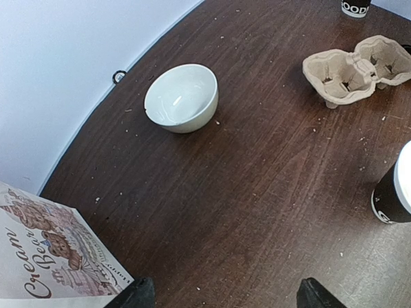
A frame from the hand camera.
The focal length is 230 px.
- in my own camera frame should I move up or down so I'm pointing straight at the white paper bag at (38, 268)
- Down.
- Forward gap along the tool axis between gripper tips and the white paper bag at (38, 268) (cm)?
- 4.4 centimetres.
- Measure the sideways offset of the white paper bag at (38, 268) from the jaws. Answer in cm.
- 18.1 centimetres to the left.
